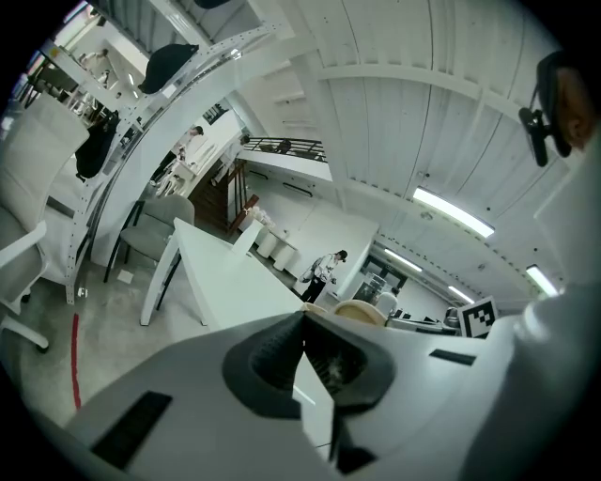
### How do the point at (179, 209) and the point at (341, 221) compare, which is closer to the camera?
The point at (179, 209) is nearer the lens.

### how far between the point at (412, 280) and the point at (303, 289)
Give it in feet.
~12.1 feet

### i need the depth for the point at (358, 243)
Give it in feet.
11.0 feet.

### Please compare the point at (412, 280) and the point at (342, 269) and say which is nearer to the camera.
The point at (342, 269), it seems.

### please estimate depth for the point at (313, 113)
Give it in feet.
The depth is 4.9 feet.

